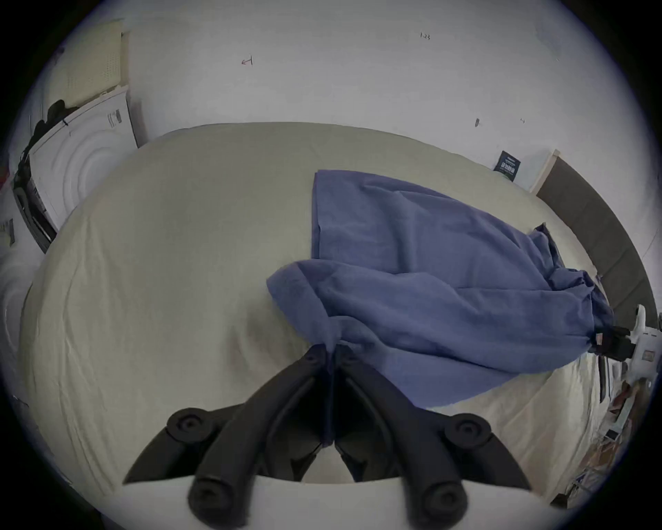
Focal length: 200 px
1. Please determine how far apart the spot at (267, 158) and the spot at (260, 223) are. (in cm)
20.7 centimeters
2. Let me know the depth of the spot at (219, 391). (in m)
0.110 meters
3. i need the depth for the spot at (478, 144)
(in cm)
63.1 centimeters
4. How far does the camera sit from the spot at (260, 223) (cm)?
21.5 centimeters
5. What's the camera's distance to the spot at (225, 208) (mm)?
228 millimeters
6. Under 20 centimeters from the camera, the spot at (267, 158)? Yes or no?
no
